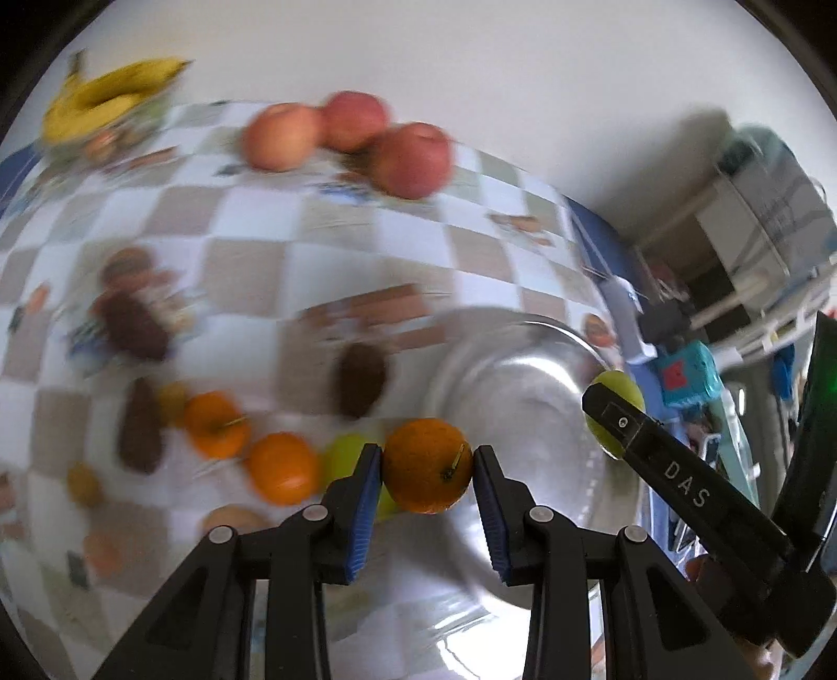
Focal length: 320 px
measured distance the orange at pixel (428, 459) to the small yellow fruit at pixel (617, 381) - 0.119 m
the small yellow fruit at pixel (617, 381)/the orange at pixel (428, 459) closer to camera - The orange
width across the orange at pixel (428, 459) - 0.031 m
